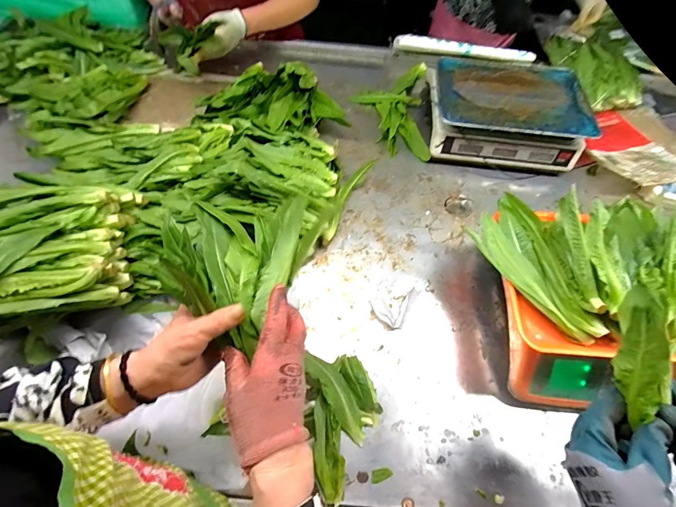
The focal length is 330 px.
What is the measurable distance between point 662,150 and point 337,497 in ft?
3.277

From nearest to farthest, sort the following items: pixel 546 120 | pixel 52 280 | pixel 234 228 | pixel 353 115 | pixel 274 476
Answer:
pixel 274 476 < pixel 234 228 < pixel 52 280 < pixel 546 120 < pixel 353 115

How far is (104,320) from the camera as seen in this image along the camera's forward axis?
520mm

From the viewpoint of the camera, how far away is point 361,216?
2.230 ft

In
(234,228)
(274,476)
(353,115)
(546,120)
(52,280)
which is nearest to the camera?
(274,476)

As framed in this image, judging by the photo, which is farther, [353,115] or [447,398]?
[353,115]

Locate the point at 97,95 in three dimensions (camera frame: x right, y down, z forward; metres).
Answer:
(-0.521, -0.344, 0.722)

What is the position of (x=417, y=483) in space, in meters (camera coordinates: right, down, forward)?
(0.110, 0.318, 0.459)

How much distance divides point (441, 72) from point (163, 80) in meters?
0.694

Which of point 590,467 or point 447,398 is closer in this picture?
point 590,467

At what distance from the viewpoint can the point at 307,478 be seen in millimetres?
295

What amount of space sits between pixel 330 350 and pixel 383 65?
83.7cm

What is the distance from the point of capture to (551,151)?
2.297 feet

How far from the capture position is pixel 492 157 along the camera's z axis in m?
0.727

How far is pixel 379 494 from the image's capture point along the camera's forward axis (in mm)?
453

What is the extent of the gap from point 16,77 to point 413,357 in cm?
108.4

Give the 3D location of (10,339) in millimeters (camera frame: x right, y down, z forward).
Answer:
(-515, 136, 524)

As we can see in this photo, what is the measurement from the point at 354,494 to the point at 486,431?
0.699 ft

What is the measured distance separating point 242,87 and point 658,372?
2.760 feet

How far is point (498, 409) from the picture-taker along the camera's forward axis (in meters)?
0.509

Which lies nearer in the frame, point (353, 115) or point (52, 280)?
point (52, 280)

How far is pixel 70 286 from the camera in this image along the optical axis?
0.448m

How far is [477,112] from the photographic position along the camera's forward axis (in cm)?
71.2
